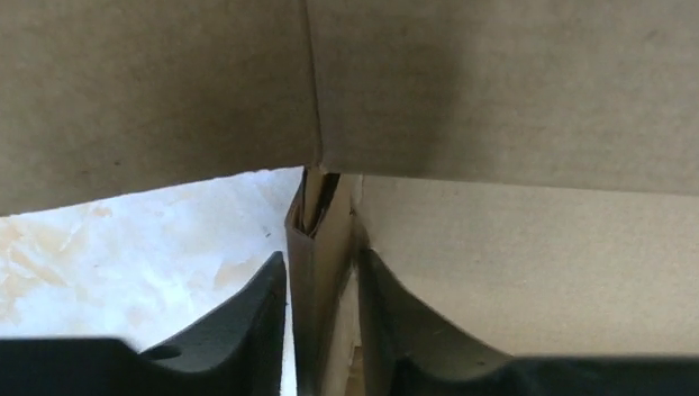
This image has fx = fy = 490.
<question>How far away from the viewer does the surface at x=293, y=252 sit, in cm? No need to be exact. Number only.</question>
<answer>10</answer>
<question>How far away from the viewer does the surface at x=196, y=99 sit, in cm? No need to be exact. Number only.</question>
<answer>9</answer>
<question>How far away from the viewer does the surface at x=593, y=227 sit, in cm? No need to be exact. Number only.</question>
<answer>13</answer>
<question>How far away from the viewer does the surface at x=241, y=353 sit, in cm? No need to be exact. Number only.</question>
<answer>7</answer>
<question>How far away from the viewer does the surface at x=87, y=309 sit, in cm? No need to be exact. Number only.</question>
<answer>18</answer>
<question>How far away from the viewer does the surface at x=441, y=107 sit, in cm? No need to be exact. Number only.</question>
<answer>10</answer>
